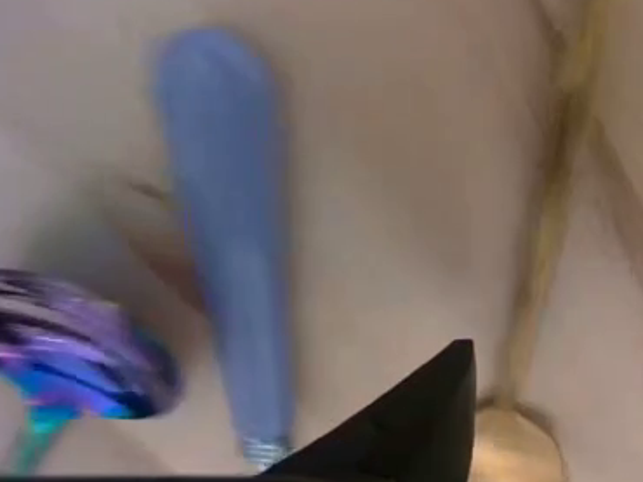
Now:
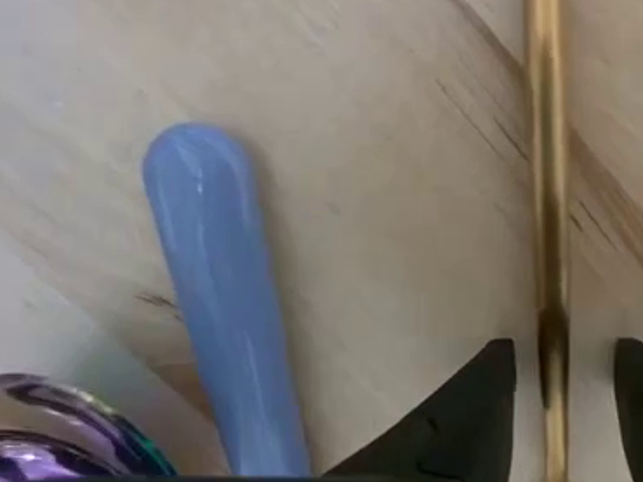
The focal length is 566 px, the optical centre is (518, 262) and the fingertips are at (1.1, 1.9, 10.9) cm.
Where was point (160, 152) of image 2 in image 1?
[175, 55]
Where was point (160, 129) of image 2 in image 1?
[175, 27]
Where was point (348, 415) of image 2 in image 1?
[335, 317]
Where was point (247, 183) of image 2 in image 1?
[267, 104]
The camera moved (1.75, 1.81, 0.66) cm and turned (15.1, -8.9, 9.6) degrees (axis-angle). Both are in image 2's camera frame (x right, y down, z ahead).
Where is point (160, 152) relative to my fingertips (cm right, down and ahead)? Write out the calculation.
In image 1: (175, 55)
Lens distortion: small
Without the rotation = (175, 55) rotated by (-15.1, 8.9, -9.6) degrees = (284, 267)
Shift in x = 284 − 160 = 124 px
Pixels from centre = 284 − 518 = -234 px
Depth = (focal length × move right − pixels from centre × move ahead) / shift = (566 × 1.75 − (-234) × 0.66) / 124 = (990.5 − (-154.44)) / 124 = 1144.94 / 124 = 9.2 cm
Right of the camera = (x − centre x) × depth / focal length = (160 − 518) × 9.2 / 566 = -5.8 cm
Down from the camera = (y − centre y) × depth / focal length = (152 − 262) × 9.2 / 566 = -1.8 cm
Offset = (right, down, depth) − fingertips = (-5.8, -1.8, 9.2) − (1.1, 1.9, 10.9) = (-6.9, -3.7, -1.7) cm
Between the fingers? no
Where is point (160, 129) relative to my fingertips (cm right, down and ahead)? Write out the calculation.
In image 1: (175, 27)
Lens distortion: small
Without the rotation = (175, 27) rotated by (-15.1, 8.9, -9.6) degrees = (283, 243)
Shift in x = 283 − 160 = 123 px
Pixels from centre = 283 − 518 = -235 px
Depth = (focal length × move right − pixels from centre × move ahead) / shift = (566 × 1.75 − (-235) × 0.66) / 123 = (990.5 − (-155.1)) / 123 = 1145.6 / 123 = 9.3 cm
Right of the camera = (x − centre x) × depth / focal length = (160 − 518) × 9.3 / 566 = -5.9 cm
Down from the camera = (y − centre y) × depth / focal length = (129 − 262) × 9.3 / 566 = -2.2 cm
Offset = (right, down, depth) − fingertips = (-5.9, -2.2, 9.3) − (1.1, 1.9, 10.9) = (-7.0, -4.1, -1.6) cm
Between the fingers? no
